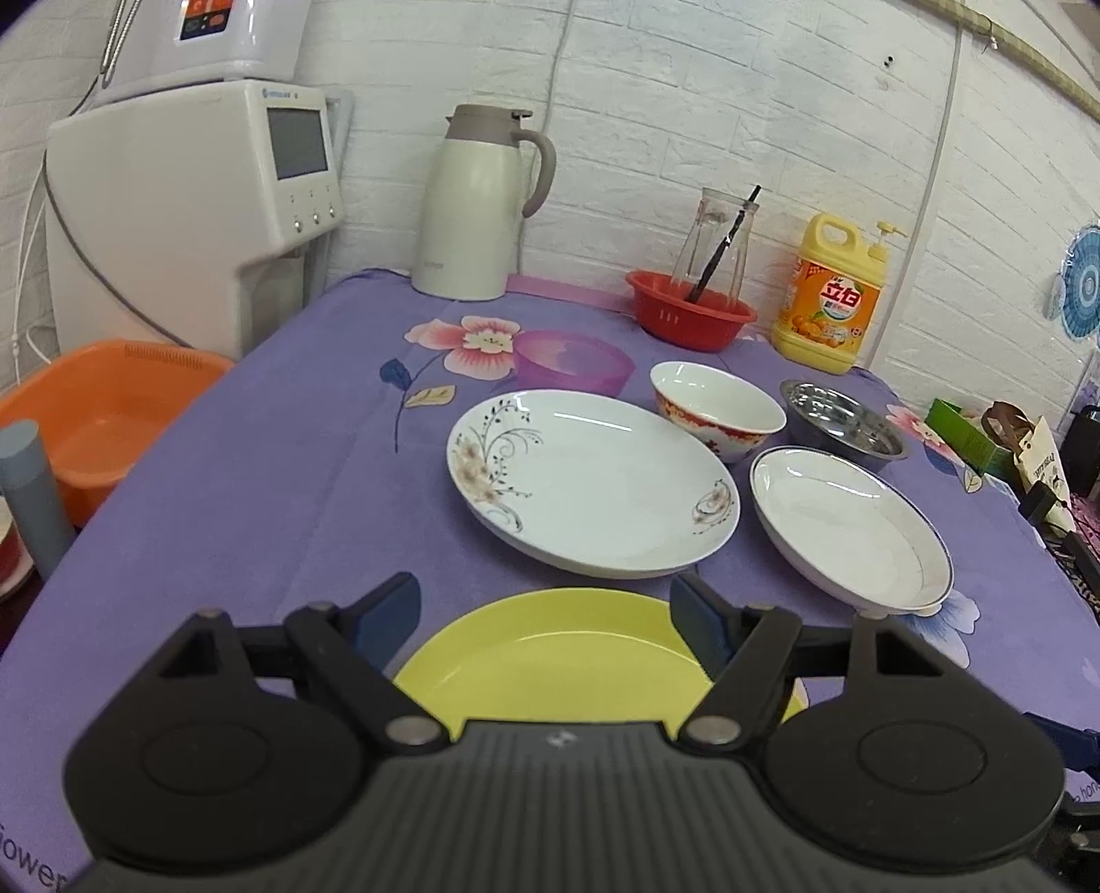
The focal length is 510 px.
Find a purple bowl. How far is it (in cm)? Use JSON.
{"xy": [559, 348], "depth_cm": 44.4}
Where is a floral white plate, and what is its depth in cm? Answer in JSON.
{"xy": [586, 481], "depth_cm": 33.2}
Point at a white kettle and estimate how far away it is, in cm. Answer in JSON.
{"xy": [471, 212], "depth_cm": 56.3}
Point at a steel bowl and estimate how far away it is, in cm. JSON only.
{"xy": [861, 426], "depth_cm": 46.0}
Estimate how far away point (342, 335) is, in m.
0.46
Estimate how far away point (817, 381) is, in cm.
66.4
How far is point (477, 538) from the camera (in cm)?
27.0
